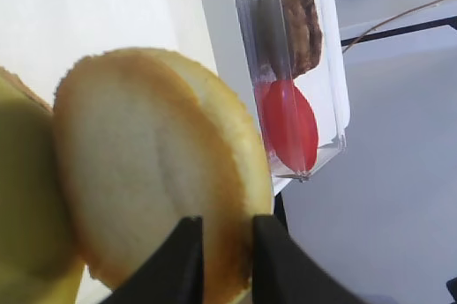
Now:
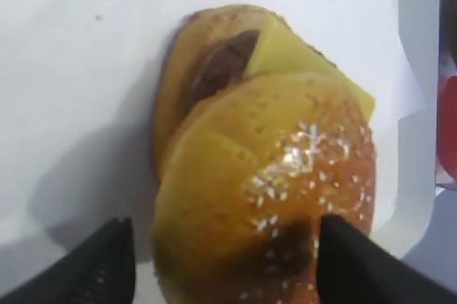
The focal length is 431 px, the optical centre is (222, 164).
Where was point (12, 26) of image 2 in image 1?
out of view
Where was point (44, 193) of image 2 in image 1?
out of view
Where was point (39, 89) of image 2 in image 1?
out of view
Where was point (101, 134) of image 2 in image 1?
out of view
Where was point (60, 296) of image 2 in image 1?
on the gripper
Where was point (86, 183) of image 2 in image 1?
out of view
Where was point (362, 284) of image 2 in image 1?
on the gripper
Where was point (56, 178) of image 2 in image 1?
out of view
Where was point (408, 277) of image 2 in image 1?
on the gripper
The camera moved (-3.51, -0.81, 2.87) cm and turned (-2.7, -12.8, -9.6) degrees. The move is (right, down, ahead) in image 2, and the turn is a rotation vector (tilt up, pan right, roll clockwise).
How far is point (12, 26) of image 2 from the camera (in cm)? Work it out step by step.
In image 1: out of view, so can't triangulate
Depth ~ 12.3 cm
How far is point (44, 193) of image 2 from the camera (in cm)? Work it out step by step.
In image 1: out of view, so can't triangulate
Depth ~ 13.5 cm
